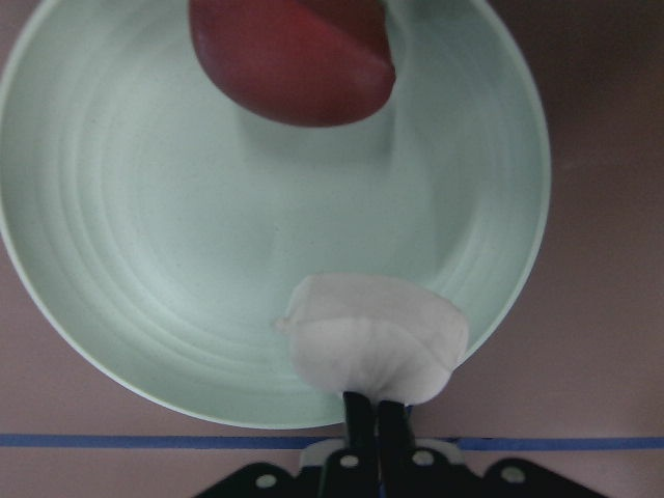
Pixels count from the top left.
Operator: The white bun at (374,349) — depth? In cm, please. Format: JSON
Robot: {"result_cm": 15.5}
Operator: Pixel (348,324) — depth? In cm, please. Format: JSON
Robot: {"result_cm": 15.6}
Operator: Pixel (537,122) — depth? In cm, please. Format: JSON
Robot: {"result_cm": 16.4}
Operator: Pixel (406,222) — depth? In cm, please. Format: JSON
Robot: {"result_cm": 20.4}
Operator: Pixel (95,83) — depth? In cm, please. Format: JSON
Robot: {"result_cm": 16.5}
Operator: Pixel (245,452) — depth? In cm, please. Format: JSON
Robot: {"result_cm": 26.9}
